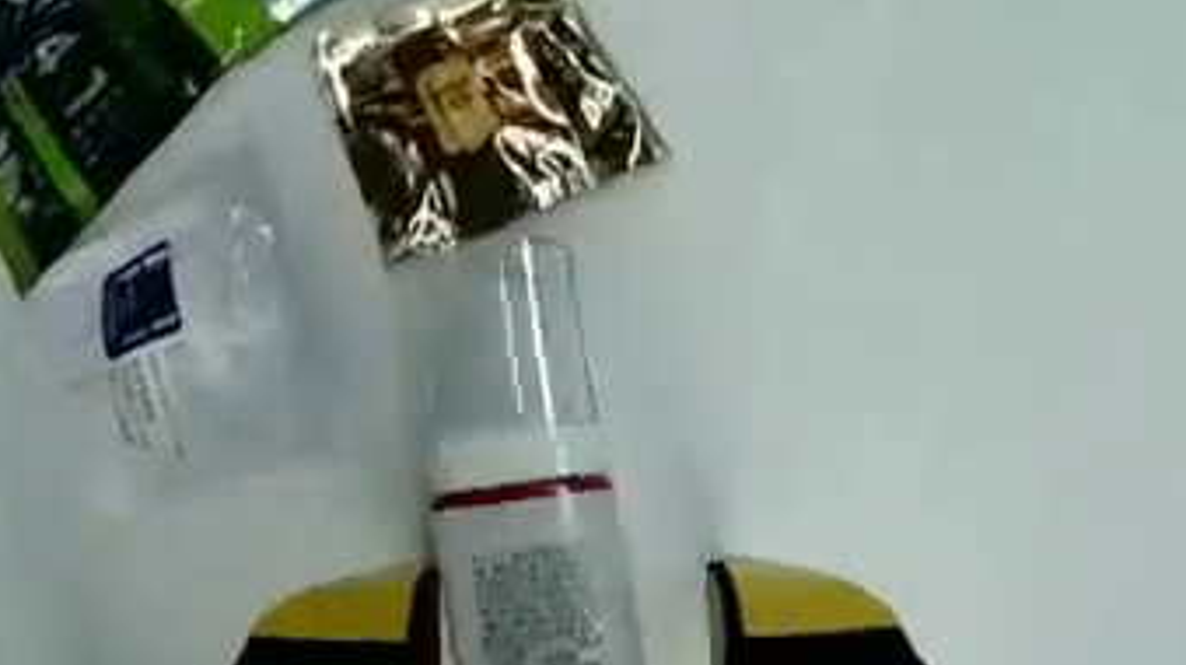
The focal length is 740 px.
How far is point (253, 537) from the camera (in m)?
0.124
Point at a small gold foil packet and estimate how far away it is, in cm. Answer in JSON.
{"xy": [481, 103], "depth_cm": 15.9}
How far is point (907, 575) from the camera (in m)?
0.121
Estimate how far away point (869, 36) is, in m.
0.169
